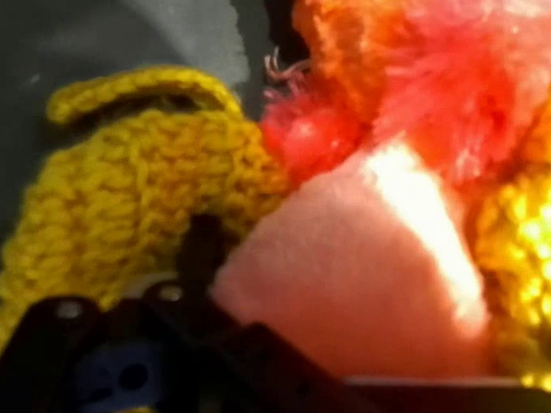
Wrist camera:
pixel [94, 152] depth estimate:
15 centimeters
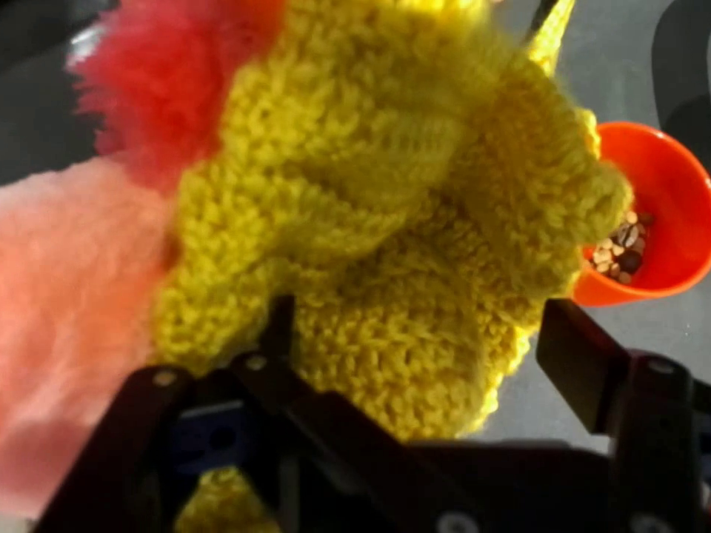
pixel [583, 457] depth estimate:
10 centimeters
